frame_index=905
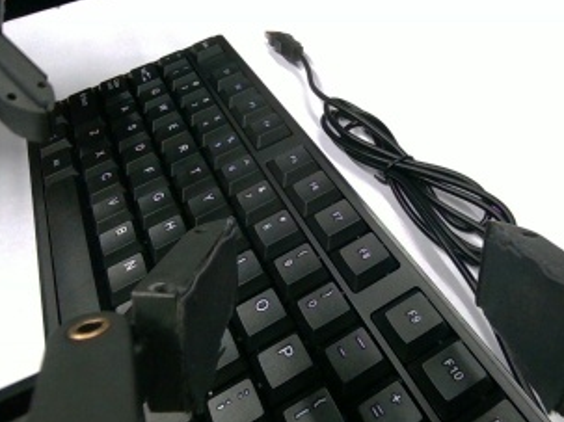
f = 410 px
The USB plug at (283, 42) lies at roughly 10.4 inches from the camera.
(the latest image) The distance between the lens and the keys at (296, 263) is 5.7 inches.
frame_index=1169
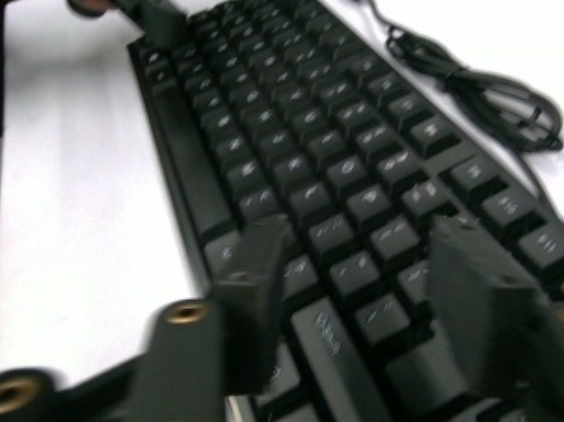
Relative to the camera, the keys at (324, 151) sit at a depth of 7.0 inches.
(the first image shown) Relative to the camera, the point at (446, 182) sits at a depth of 6.6 inches.
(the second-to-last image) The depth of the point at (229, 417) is 4.7 inches.
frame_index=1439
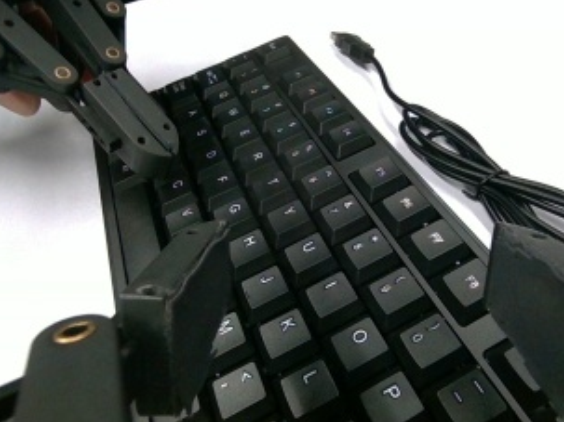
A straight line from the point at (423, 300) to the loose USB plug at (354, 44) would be 7.0 inches long.
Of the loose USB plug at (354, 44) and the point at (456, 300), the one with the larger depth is the loose USB plug at (354, 44).
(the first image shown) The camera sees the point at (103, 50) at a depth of 12.6 inches.
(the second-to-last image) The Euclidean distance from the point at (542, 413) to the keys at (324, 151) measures 5.2 inches.
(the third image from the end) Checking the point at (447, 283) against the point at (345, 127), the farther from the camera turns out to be the point at (345, 127).
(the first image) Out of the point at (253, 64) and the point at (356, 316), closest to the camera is the point at (356, 316).
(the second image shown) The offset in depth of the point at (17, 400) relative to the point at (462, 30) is -7.2 inches.
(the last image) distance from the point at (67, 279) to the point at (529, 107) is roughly 9.4 inches
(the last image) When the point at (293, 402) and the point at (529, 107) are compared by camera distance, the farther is the point at (529, 107).
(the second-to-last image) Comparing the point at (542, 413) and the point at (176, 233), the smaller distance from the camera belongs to the point at (542, 413).
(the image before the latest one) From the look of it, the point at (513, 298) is 2.6 inches from the camera.
